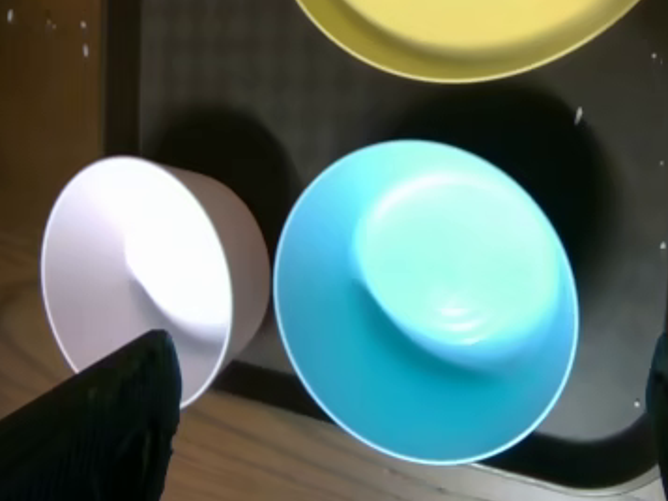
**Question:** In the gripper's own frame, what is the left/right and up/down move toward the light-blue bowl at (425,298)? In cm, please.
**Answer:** right 0.8, down 9.5

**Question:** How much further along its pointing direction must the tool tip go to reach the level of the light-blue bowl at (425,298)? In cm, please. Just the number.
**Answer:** 14.8

